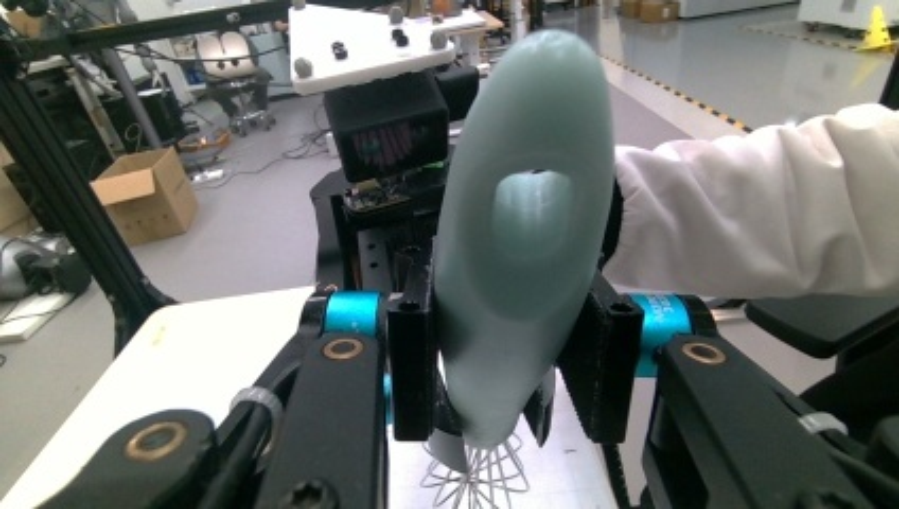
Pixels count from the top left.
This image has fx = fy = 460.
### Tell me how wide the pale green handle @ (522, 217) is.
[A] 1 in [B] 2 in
[A] 1 in

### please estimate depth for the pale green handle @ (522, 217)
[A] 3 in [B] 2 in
[A] 3 in

